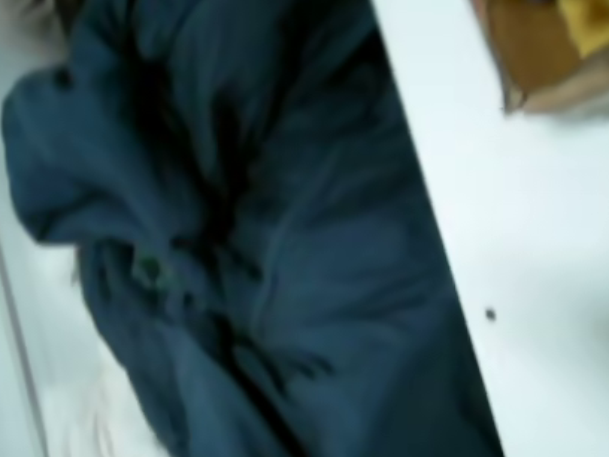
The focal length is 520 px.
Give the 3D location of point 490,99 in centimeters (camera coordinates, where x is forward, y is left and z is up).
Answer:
(29.9, -10.7, 7.4)

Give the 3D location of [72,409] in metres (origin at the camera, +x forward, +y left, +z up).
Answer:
(1.020, 0.455, -0.356)

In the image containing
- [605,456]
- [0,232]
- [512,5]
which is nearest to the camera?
[512,5]

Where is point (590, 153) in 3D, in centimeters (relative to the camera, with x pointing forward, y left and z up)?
(25.8, -14.2, 3.8)

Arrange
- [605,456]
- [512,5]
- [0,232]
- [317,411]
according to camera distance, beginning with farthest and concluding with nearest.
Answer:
[0,232] → [317,411] → [605,456] → [512,5]

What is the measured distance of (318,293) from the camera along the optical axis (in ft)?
1.57

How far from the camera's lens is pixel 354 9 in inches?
18.13

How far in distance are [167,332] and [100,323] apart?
226 mm

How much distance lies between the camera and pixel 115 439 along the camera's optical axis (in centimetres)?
99.2

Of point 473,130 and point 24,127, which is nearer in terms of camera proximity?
point 473,130

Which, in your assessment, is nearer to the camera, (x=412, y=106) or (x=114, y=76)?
(x=412, y=106)

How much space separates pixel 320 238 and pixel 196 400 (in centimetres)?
30.8

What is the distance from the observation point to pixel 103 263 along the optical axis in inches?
32.24

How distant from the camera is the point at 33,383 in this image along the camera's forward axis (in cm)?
98.9

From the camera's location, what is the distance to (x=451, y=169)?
1.082 ft

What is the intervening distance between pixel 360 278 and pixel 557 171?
211 millimetres

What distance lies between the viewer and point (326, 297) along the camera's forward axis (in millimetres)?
474

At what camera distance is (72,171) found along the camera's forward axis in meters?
0.60

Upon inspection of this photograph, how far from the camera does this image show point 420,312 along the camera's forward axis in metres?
0.43

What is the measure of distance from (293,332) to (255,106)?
0.22m

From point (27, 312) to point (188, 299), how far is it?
47.7cm

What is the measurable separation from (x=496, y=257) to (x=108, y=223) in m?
0.54

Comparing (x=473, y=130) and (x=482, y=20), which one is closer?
(x=482, y=20)
